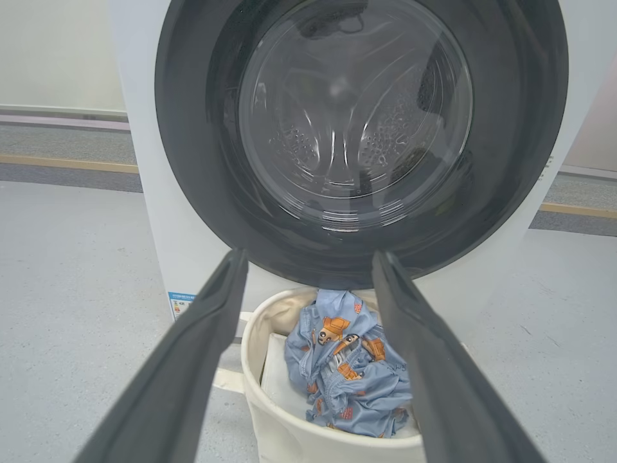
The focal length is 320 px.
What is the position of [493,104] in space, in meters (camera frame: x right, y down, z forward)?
(0.224, -0.153, 0.365)

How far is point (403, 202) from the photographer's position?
1.598ft

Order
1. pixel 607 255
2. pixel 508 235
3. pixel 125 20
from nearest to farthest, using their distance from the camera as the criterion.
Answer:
pixel 125 20 < pixel 508 235 < pixel 607 255

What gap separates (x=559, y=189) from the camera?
1221 millimetres

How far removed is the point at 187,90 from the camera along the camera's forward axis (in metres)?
0.373

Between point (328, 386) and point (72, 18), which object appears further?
point (72, 18)

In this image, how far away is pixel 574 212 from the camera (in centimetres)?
115.0

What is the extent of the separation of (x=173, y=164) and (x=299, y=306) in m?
0.313

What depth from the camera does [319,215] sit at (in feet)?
1.694

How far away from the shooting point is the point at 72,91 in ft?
4.374

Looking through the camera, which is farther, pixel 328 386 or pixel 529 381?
pixel 529 381

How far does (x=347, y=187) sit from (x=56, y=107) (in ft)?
5.037

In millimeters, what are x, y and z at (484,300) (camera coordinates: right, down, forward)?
(331, 131, 582)

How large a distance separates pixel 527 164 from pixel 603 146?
150.9 cm

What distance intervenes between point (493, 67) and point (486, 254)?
0.986 ft

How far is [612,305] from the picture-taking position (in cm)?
86.4

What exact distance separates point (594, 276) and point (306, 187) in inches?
41.52

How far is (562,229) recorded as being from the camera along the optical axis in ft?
3.955

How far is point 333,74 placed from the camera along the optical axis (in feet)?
1.338

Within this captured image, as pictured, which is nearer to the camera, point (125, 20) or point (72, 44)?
point (125, 20)

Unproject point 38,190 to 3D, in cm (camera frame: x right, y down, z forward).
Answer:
(-104.0, -15.7, 122.0)

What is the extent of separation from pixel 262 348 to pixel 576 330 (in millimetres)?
824

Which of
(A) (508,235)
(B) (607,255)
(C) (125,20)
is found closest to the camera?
(C) (125,20)
